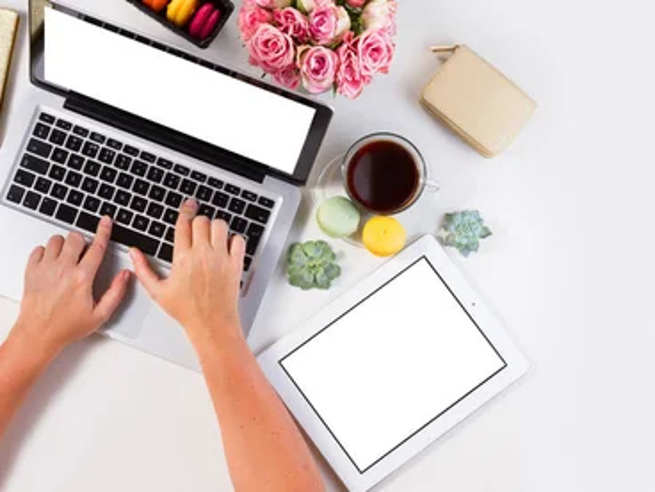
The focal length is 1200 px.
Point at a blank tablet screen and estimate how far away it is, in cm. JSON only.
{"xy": [392, 364], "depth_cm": 130.5}
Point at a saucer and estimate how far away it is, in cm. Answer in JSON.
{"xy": [406, 218], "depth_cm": 132.2}
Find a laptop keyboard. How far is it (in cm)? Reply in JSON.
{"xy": [125, 188], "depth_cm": 128.1}
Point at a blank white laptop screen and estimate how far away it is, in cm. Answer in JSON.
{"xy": [173, 91], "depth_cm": 125.6}
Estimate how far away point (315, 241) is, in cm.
131.0
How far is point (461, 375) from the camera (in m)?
1.307
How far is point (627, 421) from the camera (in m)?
1.349
